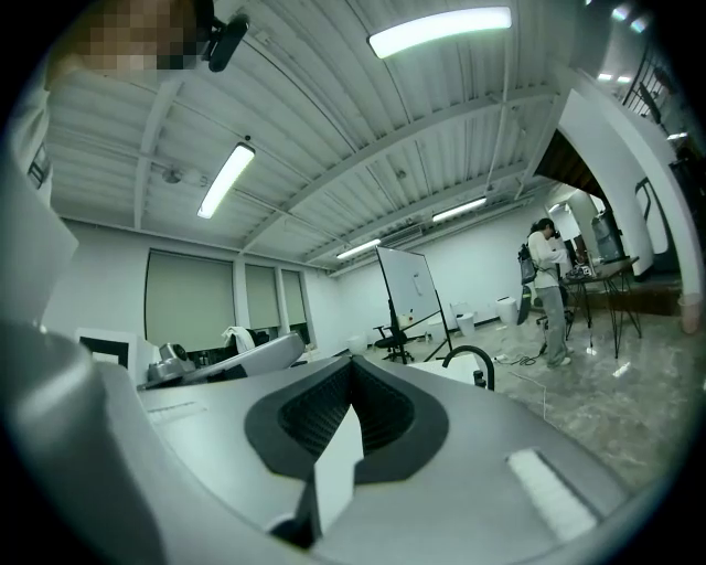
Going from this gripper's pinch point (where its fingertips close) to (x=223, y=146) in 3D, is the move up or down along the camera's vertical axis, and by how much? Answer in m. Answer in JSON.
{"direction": "up", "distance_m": 1.383}

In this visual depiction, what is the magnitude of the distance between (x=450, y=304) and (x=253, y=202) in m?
4.632

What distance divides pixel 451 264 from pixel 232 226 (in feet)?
15.944

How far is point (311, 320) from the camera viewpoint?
13.755 feet

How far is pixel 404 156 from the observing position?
1926 millimetres

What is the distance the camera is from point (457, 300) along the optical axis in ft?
12.478

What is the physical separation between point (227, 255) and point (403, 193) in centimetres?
351.4

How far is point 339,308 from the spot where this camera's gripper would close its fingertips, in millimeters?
5180

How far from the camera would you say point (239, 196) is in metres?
1.929

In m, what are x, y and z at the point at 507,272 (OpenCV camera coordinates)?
(3.708, -0.111, 3.211)

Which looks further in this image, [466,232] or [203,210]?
[466,232]

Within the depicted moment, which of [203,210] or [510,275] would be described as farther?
[510,275]

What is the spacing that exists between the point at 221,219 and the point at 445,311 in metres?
5.099

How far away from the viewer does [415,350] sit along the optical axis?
3333 millimetres

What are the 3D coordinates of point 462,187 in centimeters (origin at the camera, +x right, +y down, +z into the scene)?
(201.9, -167.1, 258.8)

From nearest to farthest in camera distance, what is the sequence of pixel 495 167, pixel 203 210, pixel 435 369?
1. pixel 435 369
2. pixel 203 210
3. pixel 495 167

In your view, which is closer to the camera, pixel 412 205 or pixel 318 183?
pixel 318 183

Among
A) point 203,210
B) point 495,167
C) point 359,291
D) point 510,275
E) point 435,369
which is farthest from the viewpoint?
point 359,291

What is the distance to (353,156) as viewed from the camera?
1.758m

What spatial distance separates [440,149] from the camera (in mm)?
1849

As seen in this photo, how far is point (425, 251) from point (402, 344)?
3468mm

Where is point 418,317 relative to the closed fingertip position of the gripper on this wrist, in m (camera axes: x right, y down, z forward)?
(0.722, 0.400, 1.665)

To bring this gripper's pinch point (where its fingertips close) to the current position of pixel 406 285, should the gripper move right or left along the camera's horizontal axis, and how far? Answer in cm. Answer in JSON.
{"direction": "right", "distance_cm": 58.9}

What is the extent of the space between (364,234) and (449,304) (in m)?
2.738

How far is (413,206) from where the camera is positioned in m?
3.045

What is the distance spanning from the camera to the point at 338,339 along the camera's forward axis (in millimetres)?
4726

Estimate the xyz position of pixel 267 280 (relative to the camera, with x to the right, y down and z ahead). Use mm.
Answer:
(-1988, 96, 3583)
